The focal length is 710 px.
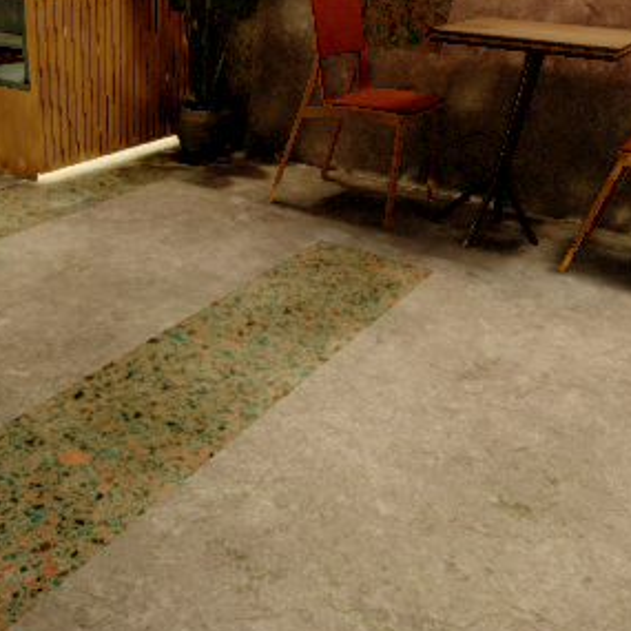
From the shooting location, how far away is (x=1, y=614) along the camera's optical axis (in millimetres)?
1167

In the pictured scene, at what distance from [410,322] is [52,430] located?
1.31 meters

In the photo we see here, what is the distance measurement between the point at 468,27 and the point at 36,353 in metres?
2.08

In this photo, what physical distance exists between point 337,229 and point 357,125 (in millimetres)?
926

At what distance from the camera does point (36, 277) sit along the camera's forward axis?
2514 millimetres

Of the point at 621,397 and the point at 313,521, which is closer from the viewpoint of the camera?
the point at 313,521

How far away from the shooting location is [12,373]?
192 centimetres

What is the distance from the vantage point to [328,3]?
344 centimetres

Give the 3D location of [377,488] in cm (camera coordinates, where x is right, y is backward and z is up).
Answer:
(14, -170, -42)

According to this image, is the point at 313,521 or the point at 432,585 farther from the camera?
the point at 313,521

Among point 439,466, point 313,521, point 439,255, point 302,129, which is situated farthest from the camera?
point 302,129

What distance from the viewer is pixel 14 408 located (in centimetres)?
177

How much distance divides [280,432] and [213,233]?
1462mm

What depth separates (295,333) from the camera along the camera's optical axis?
2.37 meters

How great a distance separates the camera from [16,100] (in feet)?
11.2

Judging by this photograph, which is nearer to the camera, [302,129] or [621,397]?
[621,397]

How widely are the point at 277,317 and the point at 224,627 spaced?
134cm

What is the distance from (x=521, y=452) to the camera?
193cm

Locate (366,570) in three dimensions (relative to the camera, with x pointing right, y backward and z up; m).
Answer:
(0.10, -1.45, -0.53)

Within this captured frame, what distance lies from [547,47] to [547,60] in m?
0.77

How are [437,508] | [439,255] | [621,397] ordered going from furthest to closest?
[439,255] > [621,397] > [437,508]

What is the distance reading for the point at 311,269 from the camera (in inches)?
113

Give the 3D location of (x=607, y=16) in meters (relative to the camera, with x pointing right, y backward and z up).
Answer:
(1.11, -3.45, 1.14)
